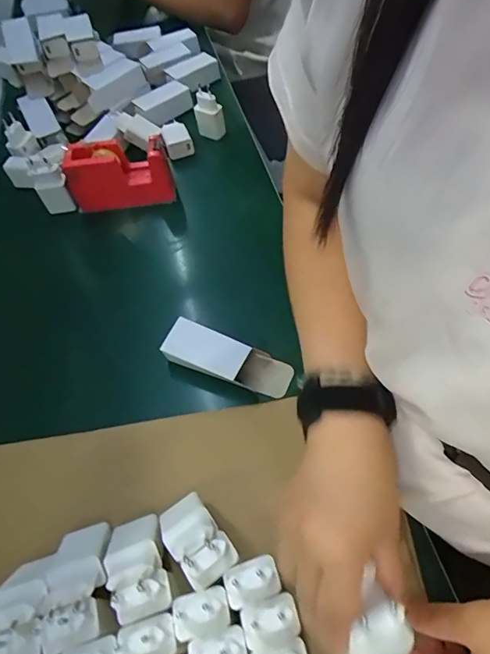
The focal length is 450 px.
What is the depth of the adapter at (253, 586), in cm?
32.2
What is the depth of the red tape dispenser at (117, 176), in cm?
61.8
